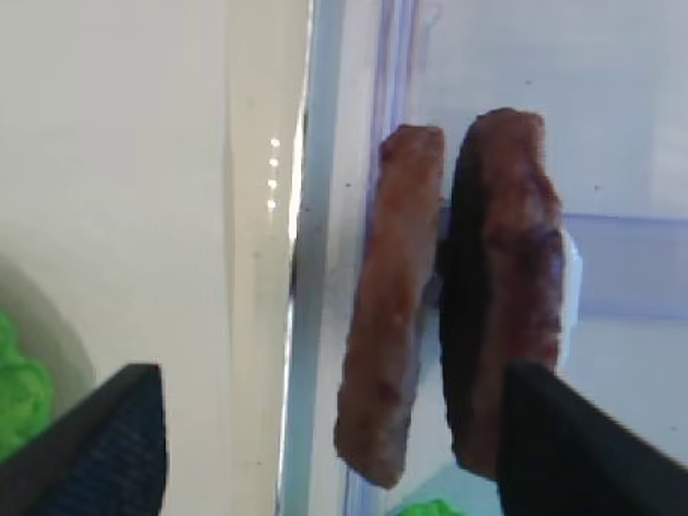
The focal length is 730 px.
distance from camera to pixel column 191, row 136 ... 23 cm
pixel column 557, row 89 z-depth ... 23 cm
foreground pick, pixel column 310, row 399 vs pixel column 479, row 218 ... Pixel column 479, row 218
